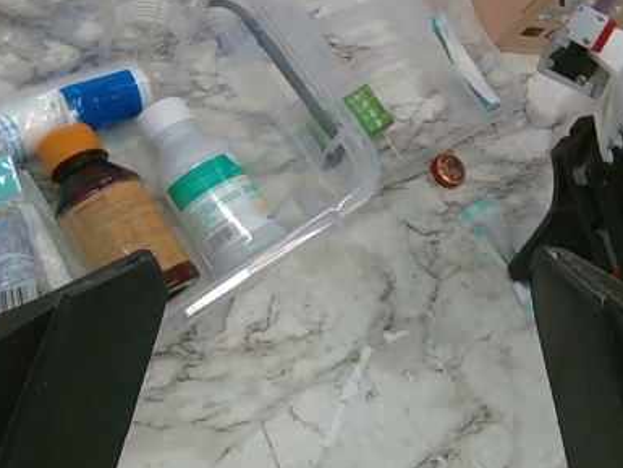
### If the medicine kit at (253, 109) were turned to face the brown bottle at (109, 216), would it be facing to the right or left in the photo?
left

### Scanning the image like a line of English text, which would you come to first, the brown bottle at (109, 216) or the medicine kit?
the brown bottle

